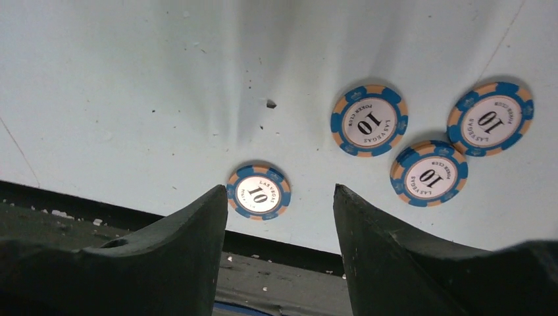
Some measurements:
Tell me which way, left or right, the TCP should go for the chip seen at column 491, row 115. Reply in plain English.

Right, no doubt.

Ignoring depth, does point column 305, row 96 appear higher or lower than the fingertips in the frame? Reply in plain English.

In the frame, point column 305, row 96 appears higher than the fingertips.

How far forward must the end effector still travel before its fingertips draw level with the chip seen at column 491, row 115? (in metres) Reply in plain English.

Approximately 0.026 m.

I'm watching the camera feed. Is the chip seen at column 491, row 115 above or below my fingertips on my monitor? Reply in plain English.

In the image, the chip seen at column 491, row 115 is above the fingertips.

